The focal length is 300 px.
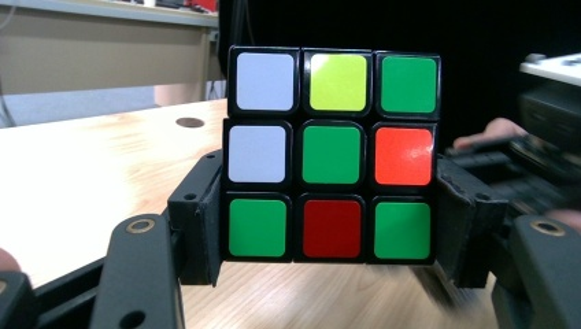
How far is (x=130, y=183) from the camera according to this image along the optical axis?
1.123 ft

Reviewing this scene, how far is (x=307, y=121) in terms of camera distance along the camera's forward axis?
8.6 centimetres

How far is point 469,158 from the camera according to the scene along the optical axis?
0.204 metres

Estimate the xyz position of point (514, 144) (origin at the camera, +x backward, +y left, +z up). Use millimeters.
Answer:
(-194, -148, 13)

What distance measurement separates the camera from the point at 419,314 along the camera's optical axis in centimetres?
25.6

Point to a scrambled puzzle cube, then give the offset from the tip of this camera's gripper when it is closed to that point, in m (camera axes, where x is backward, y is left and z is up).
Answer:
(333, 155), offset (0.028, -0.003, 0.010)

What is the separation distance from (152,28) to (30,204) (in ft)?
5.261

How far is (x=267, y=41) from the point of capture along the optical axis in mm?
1471

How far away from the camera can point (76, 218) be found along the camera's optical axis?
27.8 centimetres

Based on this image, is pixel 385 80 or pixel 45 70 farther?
pixel 45 70

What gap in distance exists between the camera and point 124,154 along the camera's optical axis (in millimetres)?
394

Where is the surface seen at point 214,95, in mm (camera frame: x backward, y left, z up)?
(-2087, 532, 487)

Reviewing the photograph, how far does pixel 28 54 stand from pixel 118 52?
0.371 m

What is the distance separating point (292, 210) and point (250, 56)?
0.046m

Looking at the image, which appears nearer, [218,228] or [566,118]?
[218,228]

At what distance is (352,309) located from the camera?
24.7 centimetres

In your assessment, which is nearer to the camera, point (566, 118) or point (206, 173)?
point (206, 173)

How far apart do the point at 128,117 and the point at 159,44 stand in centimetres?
139.3
